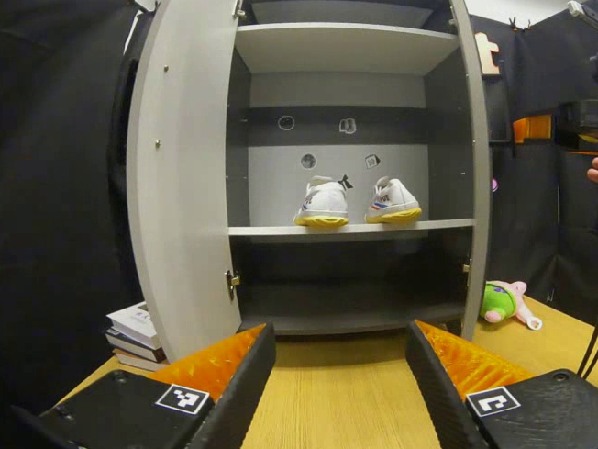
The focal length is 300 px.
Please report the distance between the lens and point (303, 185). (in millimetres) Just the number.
691
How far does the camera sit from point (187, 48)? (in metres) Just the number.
0.269
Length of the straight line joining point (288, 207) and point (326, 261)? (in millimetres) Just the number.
169
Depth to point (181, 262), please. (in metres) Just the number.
0.303
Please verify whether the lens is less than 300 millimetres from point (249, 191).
No.
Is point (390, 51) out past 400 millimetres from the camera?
Yes.
